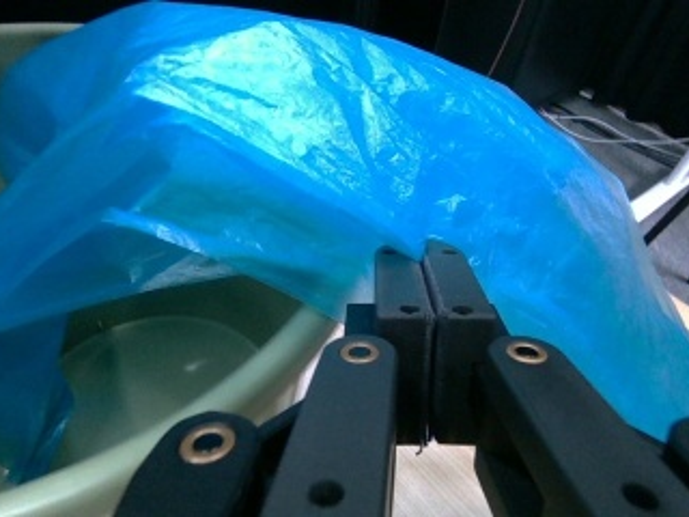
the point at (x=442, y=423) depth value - 80 millimetres
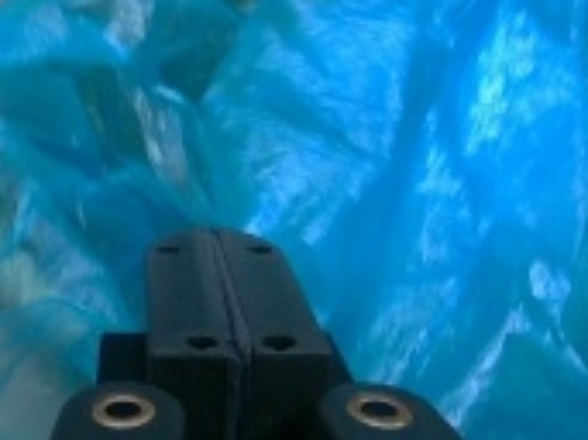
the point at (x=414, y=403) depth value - 78 millimetres
